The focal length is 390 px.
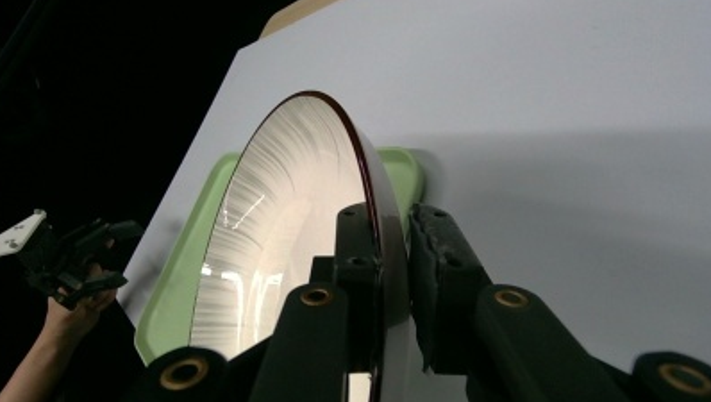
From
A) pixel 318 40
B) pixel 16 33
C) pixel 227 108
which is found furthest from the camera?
pixel 16 33

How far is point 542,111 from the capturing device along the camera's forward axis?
22.4 centimetres

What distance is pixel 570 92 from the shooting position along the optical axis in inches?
8.52

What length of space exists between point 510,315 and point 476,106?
222 mm

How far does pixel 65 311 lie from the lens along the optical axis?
50.8cm

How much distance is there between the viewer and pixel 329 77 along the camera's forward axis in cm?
43.1

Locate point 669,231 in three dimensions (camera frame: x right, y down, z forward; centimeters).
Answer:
(12.7, 1.2, 15.8)

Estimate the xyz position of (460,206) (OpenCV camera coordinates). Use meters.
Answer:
(0.063, 0.003, 0.235)

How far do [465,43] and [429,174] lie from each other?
0.359ft

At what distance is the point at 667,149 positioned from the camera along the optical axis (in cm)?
17.2

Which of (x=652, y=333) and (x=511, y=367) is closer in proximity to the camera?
(x=511, y=367)

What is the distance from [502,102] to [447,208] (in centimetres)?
7.6

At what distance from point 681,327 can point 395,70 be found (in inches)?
10.76

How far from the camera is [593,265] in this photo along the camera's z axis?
0.171m

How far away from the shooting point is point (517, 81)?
9.67 inches

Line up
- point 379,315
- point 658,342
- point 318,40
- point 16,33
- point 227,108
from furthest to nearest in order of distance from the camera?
point 16,33 > point 227,108 > point 318,40 > point 658,342 > point 379,315

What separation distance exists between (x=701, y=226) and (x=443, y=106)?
0.552ft

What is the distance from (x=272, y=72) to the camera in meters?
0.564

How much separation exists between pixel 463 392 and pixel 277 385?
16.7cm

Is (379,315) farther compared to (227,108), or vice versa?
(227,108)

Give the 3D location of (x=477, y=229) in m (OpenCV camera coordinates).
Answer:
(0.069, 0.016, 0.219)

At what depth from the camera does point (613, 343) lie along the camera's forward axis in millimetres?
155

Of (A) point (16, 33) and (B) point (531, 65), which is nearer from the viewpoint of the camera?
(B) point (531, 65)
